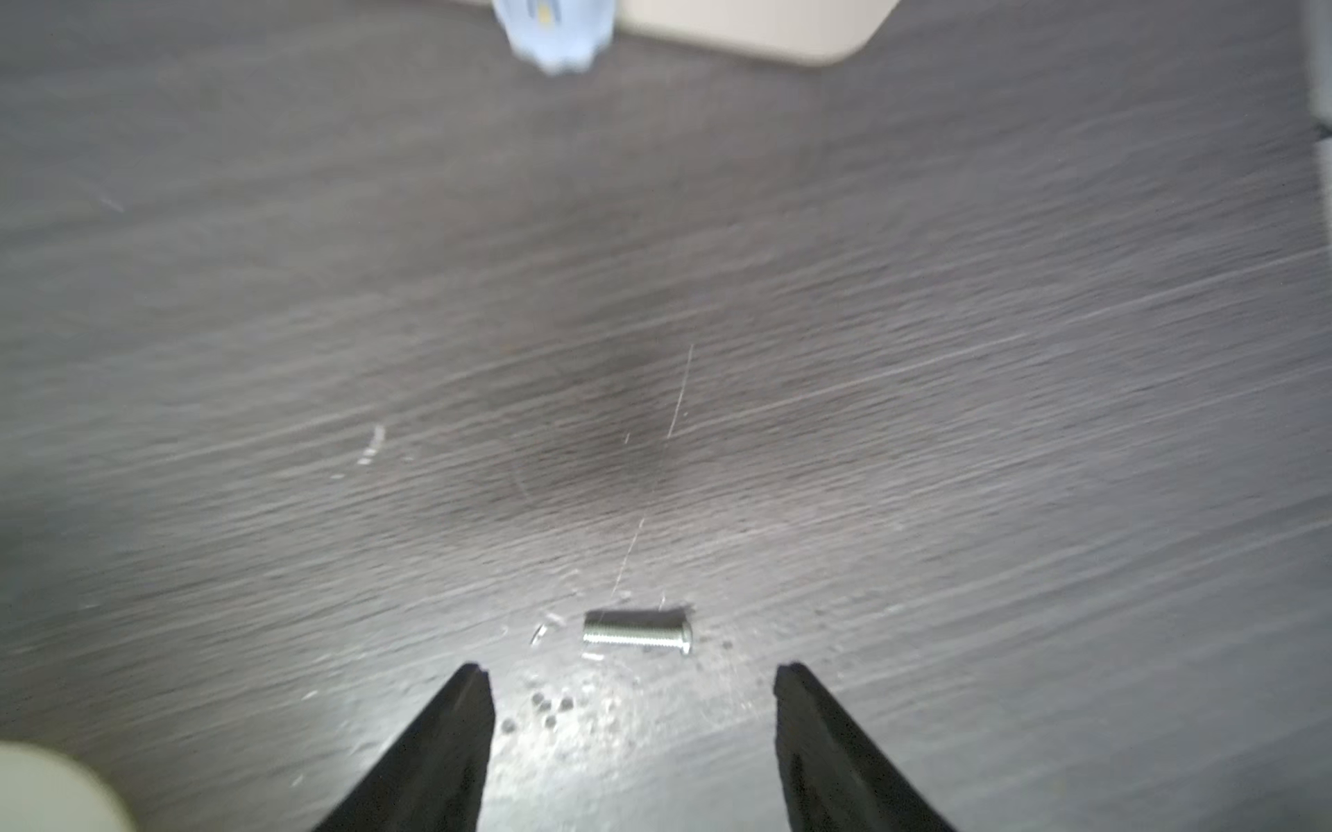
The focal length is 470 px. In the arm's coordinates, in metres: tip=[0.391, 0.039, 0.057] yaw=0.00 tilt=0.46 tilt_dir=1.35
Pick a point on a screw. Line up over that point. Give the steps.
Screw: pixel (608, 628)
Spot straight below the gripper: (630, 595)
Offset right in the picture ≈ -0.006 m
Offset up in the picture ≈ -0.009 m
Picture right, in the arm's axes = (cos(yaw), sin(yaw)) = (cos(0.00), sin(0.00)) = (1.000, 0.000)
Picture up, in the arm's axes = (-sin(yaw), cos(yaw)) = (0.000, 1.000)
Move = offset right × picture right + offset up × picture up = -0.006 × (1.000, 0.000) + (-0.009) × (0.000, 1.000) = (-0.006, -0.009) m
Target = tip + move = (0.391, 0.039) + (-0.006, -0.009) = (0.385, 0.030) m
Distance to move = √((-0.006)² + (-0.009)²) = 0.011 m
Already lined up (within 0.02 m)? 0.011 < 0.02, so yes
